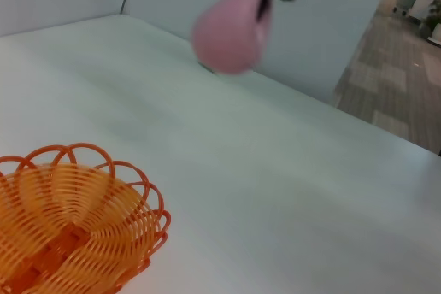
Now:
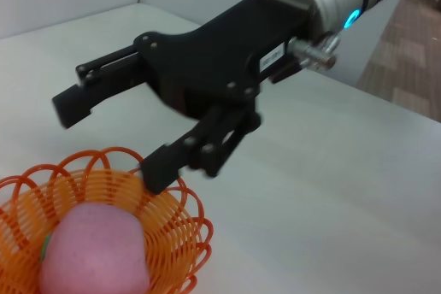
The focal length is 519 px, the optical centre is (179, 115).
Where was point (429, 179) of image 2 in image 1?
[389, 191]
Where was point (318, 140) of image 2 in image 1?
[285, 150]
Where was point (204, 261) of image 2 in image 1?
[159, 245]
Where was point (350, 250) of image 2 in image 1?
[306, 251]
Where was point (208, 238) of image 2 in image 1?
[165, 227]
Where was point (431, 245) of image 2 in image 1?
[385, 251]
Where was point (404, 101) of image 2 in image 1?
[384, 124]
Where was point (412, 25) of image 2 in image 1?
[394, 50]
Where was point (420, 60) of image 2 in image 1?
[401, 85]
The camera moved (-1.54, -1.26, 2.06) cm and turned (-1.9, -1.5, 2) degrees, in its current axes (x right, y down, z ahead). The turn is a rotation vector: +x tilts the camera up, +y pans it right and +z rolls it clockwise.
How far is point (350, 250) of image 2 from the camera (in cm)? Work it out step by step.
In image 1: (306, 251)
Lens distortion: small
Without the rotation = (306, 251) rotated by (1.9, 1.5, -2) degrees = (324, 229)
Shift in x = 324 − 350 = -26 px
Pixels from centre = 324 − 179 = 145 px
Depth = (focal length × move right − pixels from centre × move ahead) ÷ shift = (519 × (-1.54) − 145 × 2.06) ÷ (-26) = (-799.26 − 298.7) ÷ (-26) = -1097.96 ÷ (-26) = 42.2 cm
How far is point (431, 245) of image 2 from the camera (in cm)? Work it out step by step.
In image 1: (385, 251)
Lens distortion: small
Without the rotation = (385, 251) rotated by (1.9, 1.5, -2) degrees = (404, 227)
Shift in x = 404 − 431 = -27 px
Pixels from centre = 404 − 179 = 225 px
Depth = (focal length × move right − pixels from centre × move ahead) ÷ shift = (519 × (-1.54) − 225 × 2.06) ÷ (-27) = (-799.26 − 463.5) ÷ (-27) = -1262.76 ÷ (-27) = 46.8 cm
